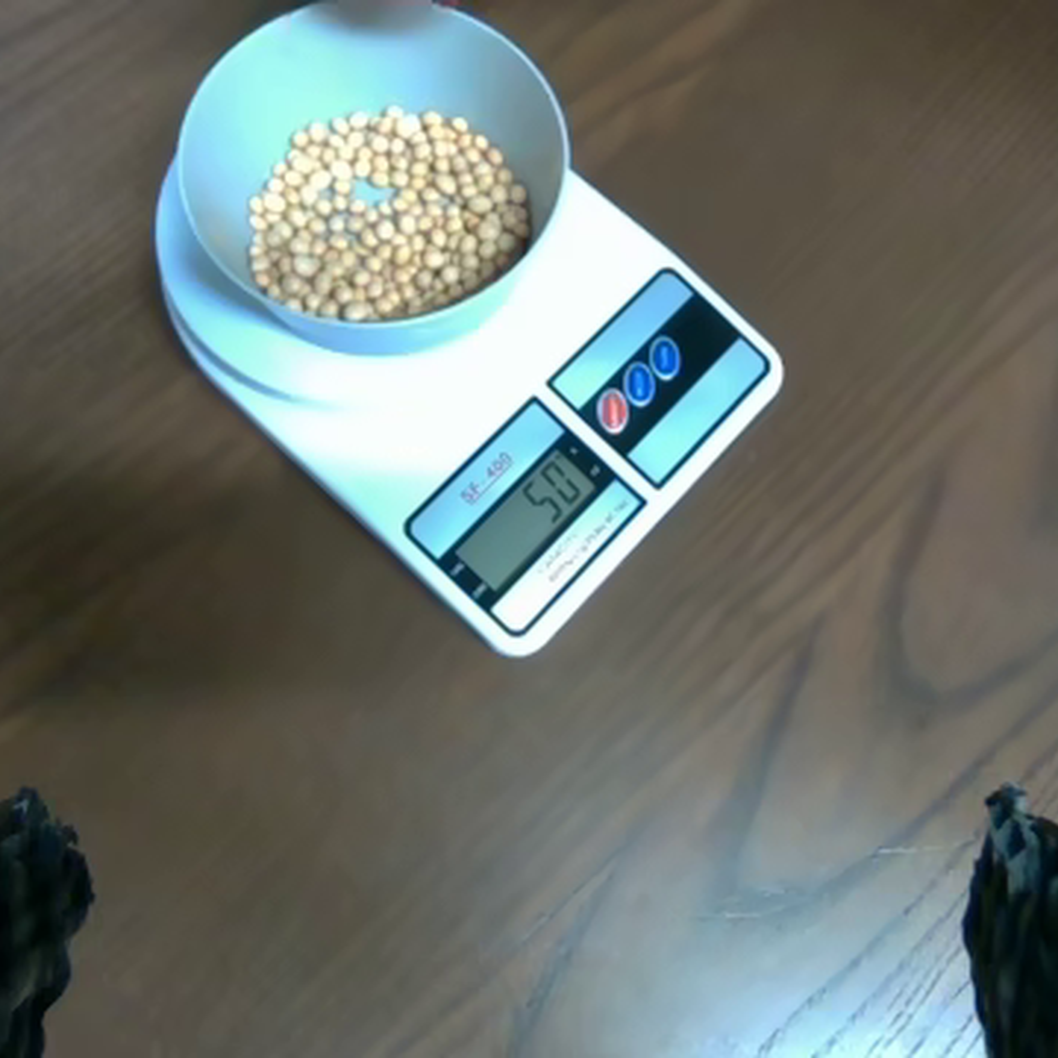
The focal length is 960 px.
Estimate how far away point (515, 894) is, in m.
0.316
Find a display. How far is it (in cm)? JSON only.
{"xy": [556, 489], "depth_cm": 33.7}
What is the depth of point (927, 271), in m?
0.391
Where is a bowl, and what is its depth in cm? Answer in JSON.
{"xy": [333, 60], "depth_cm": 32.4}
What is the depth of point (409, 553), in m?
0.324
